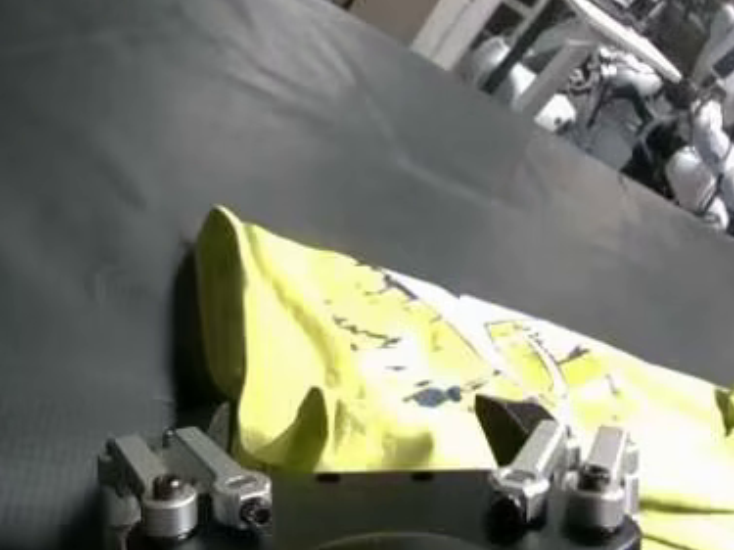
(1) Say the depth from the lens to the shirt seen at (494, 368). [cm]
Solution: 31.2 cm.
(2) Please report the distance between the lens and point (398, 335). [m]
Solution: About 0.286 m.
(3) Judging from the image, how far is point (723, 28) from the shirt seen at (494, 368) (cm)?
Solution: Somewhere around 226.1 cm.
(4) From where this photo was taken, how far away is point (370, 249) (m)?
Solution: It's 0.337 m away.
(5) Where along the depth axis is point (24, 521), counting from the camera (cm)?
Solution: Looks like 16.5 cm.
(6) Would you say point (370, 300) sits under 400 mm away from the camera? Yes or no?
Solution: Yes.
